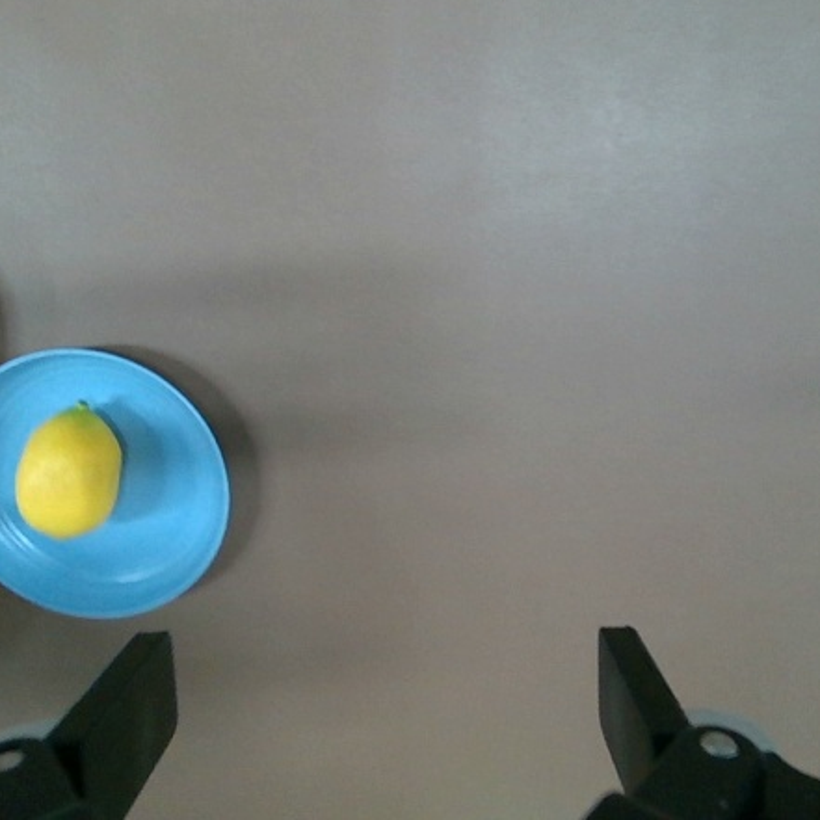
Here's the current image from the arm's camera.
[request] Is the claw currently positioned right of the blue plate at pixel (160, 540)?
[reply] Yes
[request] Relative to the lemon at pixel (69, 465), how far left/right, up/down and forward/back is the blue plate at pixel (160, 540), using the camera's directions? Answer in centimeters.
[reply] right 3.2 / down 6.2 / forward 6.7
